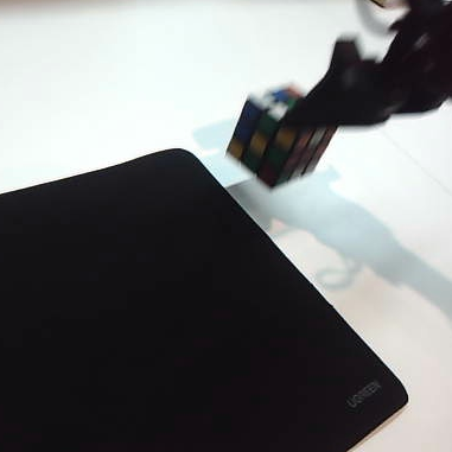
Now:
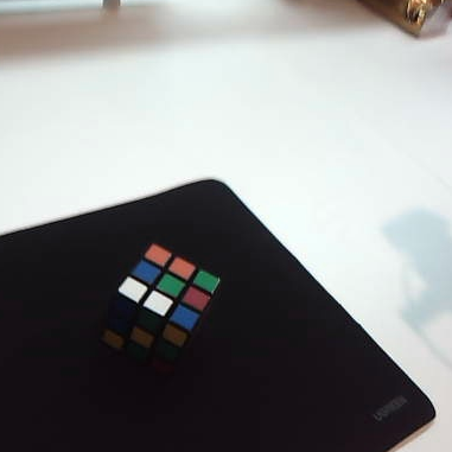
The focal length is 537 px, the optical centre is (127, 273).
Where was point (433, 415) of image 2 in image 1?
[406, 400]
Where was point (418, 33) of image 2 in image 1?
[383, 3]
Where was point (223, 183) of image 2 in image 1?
[191, 153]
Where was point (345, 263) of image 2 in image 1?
[316, 241]
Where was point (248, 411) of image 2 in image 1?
[220, 401]
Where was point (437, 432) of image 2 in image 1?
[410, 417]
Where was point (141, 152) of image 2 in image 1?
[102, 118]
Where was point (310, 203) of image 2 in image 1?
hidden
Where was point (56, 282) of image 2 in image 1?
[9, 263]
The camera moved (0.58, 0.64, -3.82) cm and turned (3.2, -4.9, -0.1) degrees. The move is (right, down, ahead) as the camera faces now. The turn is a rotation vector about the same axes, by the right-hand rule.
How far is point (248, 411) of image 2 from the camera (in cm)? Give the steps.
Same point in image 1: (220, 401)
Lens distortion: small
With the camera's turn undone = (220, 401) rotated by (-3.2, 4.9, 0.1) degrees = (270, 436)
Shift in y = 436 − 411 = 25 px
Pixels from centre = 436 − 273 = 163 px
Depth = (focal length × move down − pixels from centre × move ahead) ÷ shift = (537 × 0.64 − 163 × (-3.82)) ÷ 25 = (343.68 − (-622.66)) ÷ 25 = 966.34 ÷ 25 = 38.7 cm
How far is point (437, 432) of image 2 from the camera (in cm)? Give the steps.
Same point in image 1: (410, 417)
Lens distortion: small
With the camera's turn undone = (410, 417) rotated by (-3.2, 4.9, 0.1) degrees = (477, 459)
Shift in x = 477 − 437 = 40 px
Pixels from centre = 477 − 127 = 350 px
Depth = (focal length × move right − pixels from centre × move ahead) ÷ shift = (537 × 0.58 − 350 × (-3.82)) ÷ 40 = (311.46 − (-1337)) ÷ 40 = 1648.46 ÷ 40 = 41.2 cm
